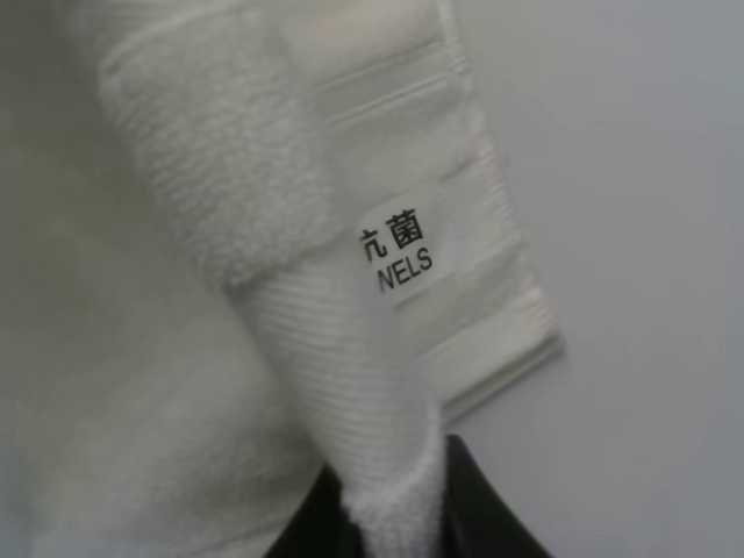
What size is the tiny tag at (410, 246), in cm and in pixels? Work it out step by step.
True size ≈ 2.9 cm
Opposite edges: (389, 200), (428, 285)
Size in pixels = √((428 - 389)² + (285 - 200)²) = 94 px
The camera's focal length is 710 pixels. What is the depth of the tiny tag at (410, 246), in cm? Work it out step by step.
Depth = focal length · true size / size in pixels = 710 · 2.9 / 94 = 21.9 cm
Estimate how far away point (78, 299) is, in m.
0.187
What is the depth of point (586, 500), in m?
0.250
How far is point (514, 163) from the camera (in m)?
0.233
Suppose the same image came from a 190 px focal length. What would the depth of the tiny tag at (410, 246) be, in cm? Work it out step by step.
Depth = focal length · true size / size in pixels = 190 · 2.9 / 94 = 5.9 cm
